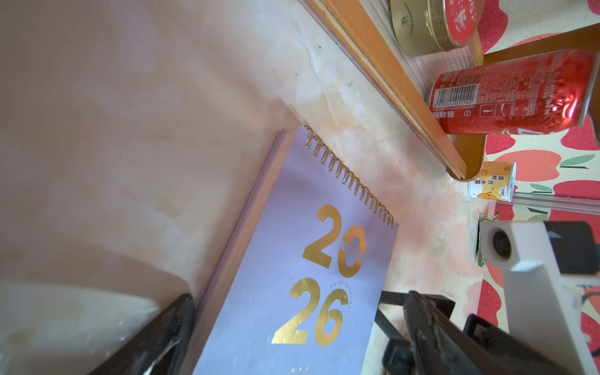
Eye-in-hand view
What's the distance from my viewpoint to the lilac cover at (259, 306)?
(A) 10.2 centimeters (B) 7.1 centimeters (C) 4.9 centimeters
(A)
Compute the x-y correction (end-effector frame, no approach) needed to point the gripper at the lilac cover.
1.8 centimeters left / 0.8 centimeters down
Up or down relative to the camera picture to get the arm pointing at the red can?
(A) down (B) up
(B)
